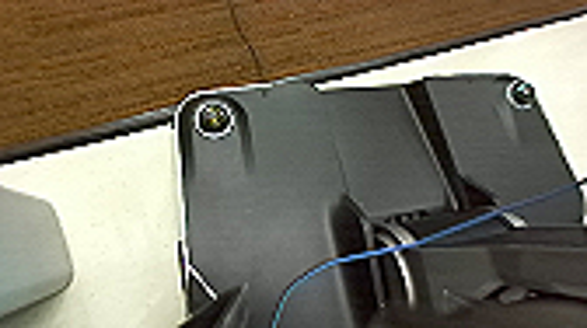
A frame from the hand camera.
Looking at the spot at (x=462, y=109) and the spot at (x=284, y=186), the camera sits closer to the spot at (x=284, y=186).
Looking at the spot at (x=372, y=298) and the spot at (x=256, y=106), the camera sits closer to the spot at (x=372, y=298).
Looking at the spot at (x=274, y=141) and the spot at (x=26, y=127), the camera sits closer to the spot at (x=274, y=141).
